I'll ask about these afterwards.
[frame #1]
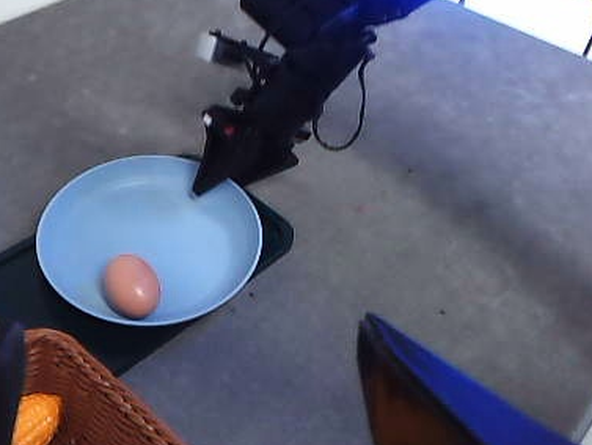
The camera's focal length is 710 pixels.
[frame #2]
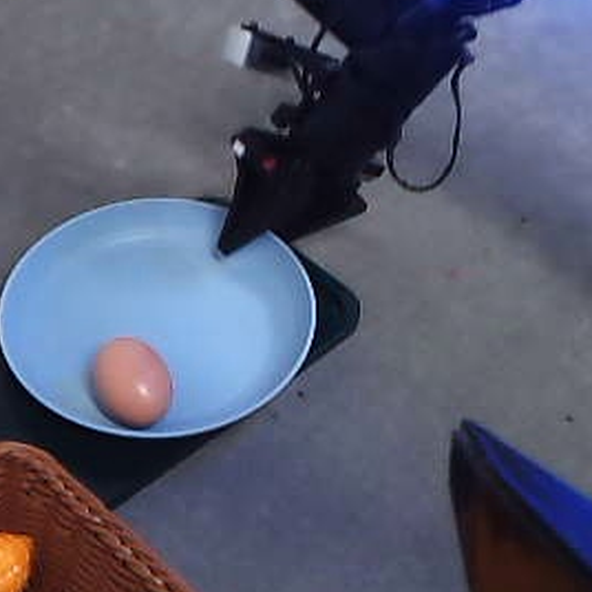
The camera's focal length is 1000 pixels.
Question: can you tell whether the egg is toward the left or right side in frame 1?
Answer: Left.

